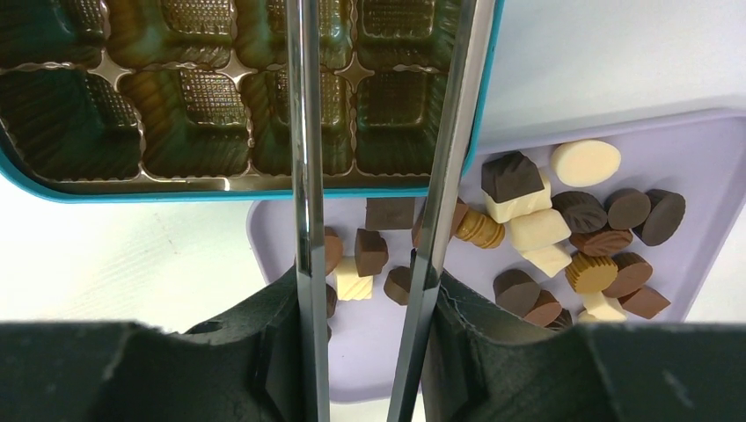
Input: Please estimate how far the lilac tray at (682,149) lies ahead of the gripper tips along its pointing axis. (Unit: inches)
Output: 3.6 in
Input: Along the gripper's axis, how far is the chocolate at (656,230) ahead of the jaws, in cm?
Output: 5.9 cm
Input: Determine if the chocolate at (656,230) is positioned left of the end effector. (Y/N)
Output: N
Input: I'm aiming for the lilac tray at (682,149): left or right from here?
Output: Right
